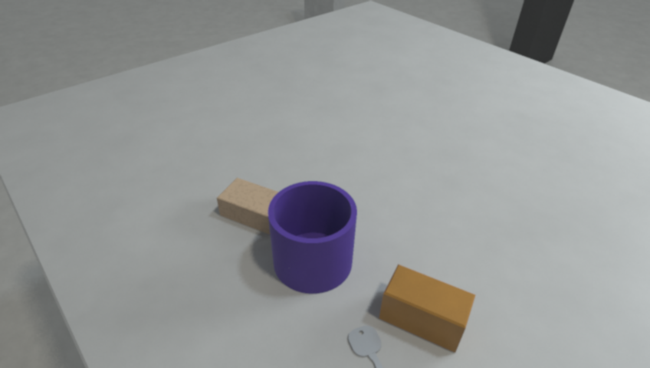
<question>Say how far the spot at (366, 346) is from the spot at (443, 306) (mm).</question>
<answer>about 69 mm</answer>
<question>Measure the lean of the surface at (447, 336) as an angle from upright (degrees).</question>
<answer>about 0°</answer>
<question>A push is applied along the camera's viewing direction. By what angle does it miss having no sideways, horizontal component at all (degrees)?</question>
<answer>about 49°</answer>
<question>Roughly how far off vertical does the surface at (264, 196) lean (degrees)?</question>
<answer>about 90°</answer>
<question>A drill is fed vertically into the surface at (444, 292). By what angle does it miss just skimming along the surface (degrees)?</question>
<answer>about 90°</answer>
